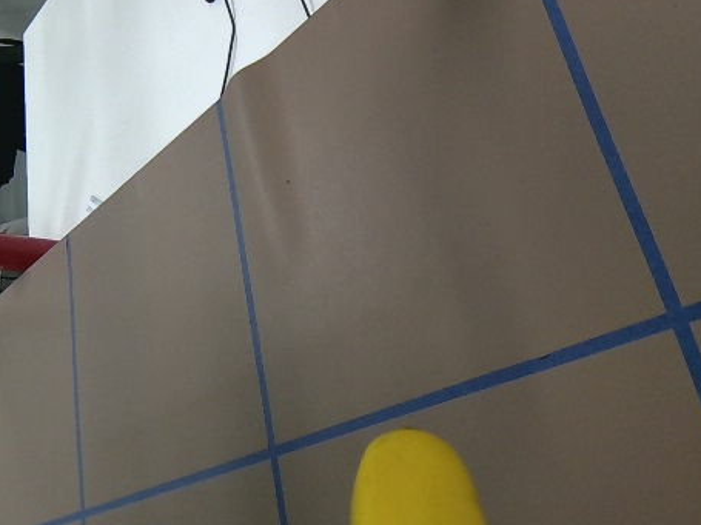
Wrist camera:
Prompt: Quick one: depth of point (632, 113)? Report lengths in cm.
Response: about 47.0 cm

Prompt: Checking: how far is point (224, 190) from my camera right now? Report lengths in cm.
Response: about 79.4 cm

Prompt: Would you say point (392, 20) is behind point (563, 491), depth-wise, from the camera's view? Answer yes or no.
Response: yes

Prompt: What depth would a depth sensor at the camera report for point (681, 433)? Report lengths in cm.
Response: about 43.3 cm

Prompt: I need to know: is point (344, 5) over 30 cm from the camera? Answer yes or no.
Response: yes

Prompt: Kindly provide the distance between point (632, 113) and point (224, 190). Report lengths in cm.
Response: about 46.3 cm

